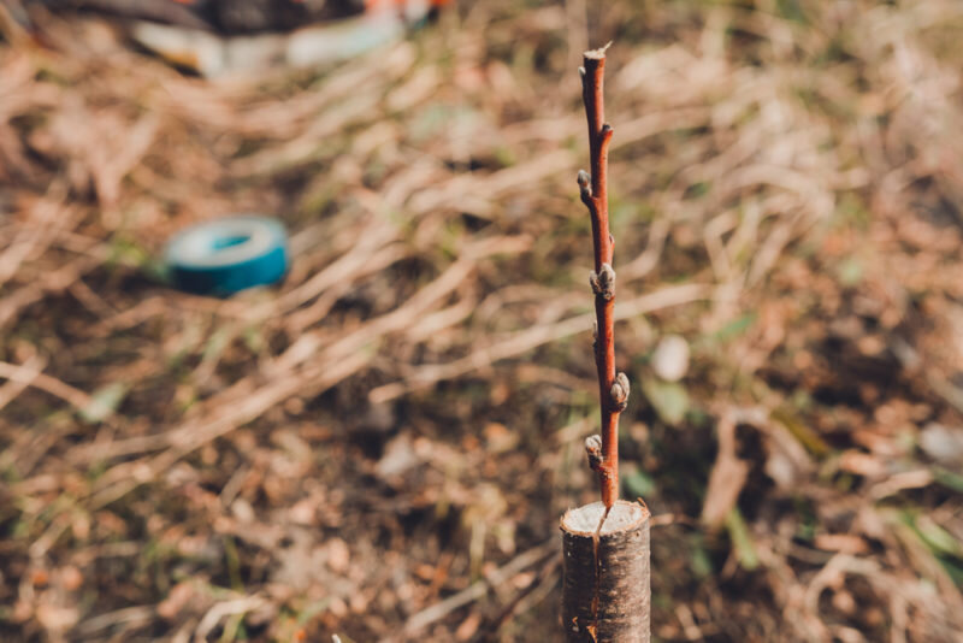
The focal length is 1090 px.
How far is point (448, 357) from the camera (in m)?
0.517
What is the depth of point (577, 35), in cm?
75.0
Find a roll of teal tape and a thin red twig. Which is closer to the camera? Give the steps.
Roll of teal tape: pixel (228, 255), depth ≈ 56.7 cm
Thin red twig: pixel (601, 276), depth ≈ 27.7 cm
Depths: 27.7 < 56.7
Closer: thin red twig
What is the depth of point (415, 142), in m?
0.666
